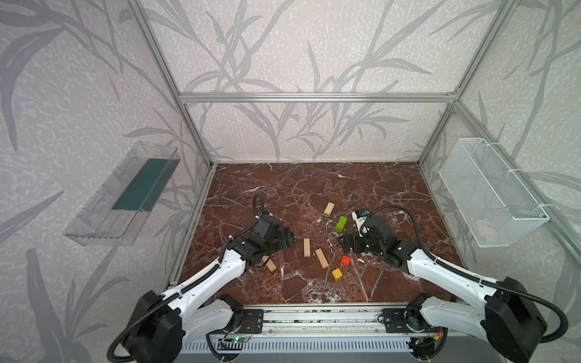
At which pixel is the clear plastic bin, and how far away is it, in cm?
(113, 214), 64.8 cm
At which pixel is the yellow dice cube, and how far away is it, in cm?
(337, 273), 84.0 cm
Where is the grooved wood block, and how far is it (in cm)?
(330, 205), 104.6 cm
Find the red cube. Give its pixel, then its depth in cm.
(346, 260), 88.7 cm
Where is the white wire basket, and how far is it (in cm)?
(486, 209), 80.8 cm
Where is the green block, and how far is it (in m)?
(341, 223), 0.978 m
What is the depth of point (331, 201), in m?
1.071
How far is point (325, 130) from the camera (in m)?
1.134
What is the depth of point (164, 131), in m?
0.909
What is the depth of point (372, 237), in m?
0.672
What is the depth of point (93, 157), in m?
0.602
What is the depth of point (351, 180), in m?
1.166
